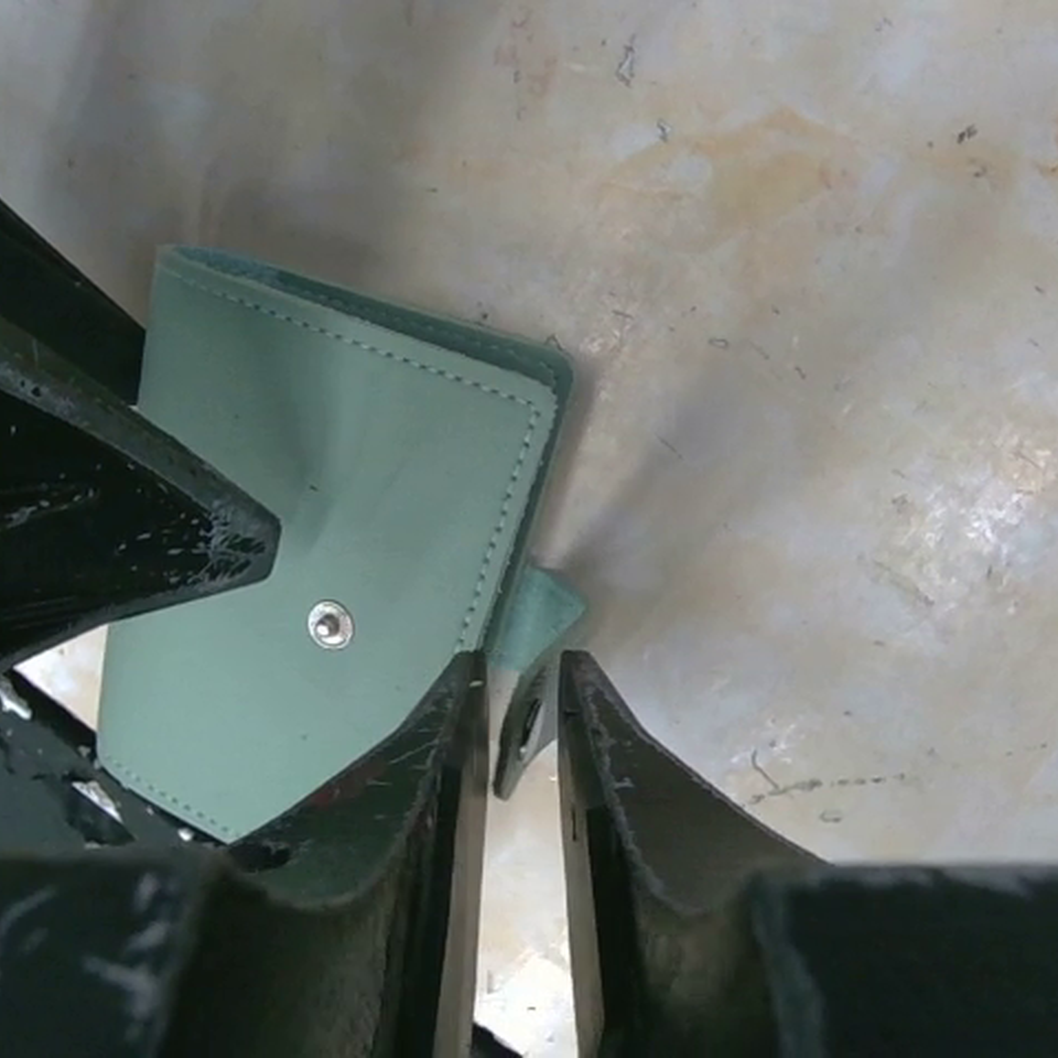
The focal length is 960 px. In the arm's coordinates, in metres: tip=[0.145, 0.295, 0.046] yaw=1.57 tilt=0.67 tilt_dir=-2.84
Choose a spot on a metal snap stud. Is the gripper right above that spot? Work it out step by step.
Metal snap stud: at (327, 629)
Going straight down, the gripper lands at: (562, 611)
Error right in the picture ≈ -0.039 m
Error up in the picture ≈ -0.002 m
Picture right, in the arm's axes = (cos(yaw), sin(yaw)) = (cos(1.57), sin(1.57)) = (0.001, 1.000)
Picture up, in the arm's axes = (-sin(yaw), cos(yaw)) = (-1.000, 0.001)
Move = error right * picture right + error up * picture up = -0.039 * (0.001, 1.000) + (-0.002) * (-1.000, 0.001) = (0.002, -0.039) m
Goal = tip + move = (0.145, 0.295) + (0.002, -0.039) = (0.147, 0.256) m
Distance to move = sqrt(0.002^2 + (-0.039)^2) = 0.039 m
Lined up (within 0.02 m)? 0.039 >= 0.02, so no
